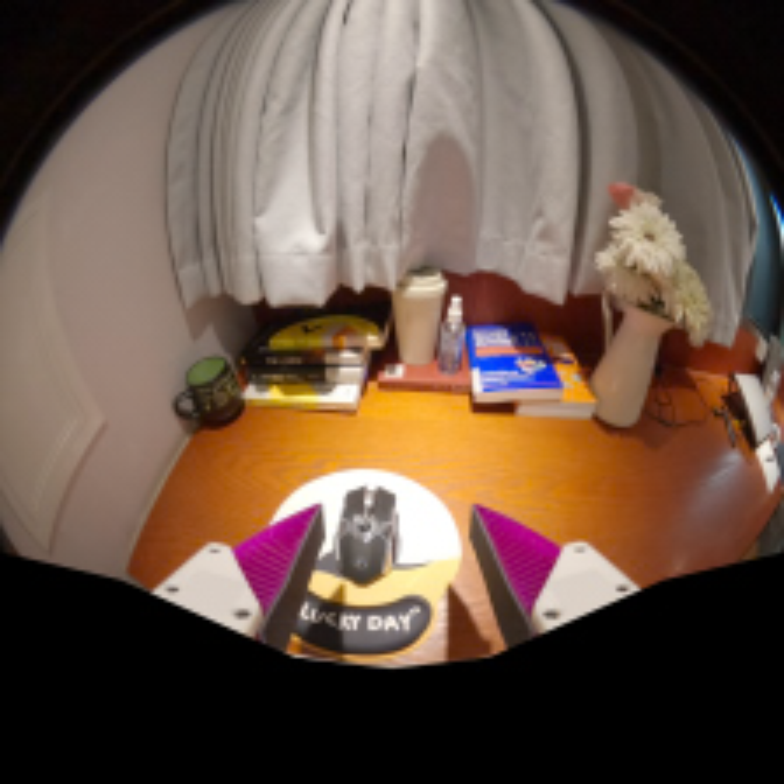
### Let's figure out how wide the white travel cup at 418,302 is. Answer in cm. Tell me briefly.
7.4 cm

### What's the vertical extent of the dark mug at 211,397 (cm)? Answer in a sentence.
It stands 9.8 cm high.

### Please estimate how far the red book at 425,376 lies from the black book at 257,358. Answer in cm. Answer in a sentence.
My estimate is 30.8 cm.

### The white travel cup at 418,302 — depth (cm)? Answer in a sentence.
Its depth is about 46.1 cm.

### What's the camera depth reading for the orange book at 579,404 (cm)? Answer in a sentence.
I'd estimate 44.3 cm.

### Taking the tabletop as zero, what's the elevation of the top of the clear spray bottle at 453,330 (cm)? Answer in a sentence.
It reaches 15.6 cm.

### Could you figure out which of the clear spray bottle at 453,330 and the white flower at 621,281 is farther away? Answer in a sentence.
The clear spray bottle is the more distant one.

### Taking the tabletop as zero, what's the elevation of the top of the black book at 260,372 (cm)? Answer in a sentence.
It reaches 5.6 cm.

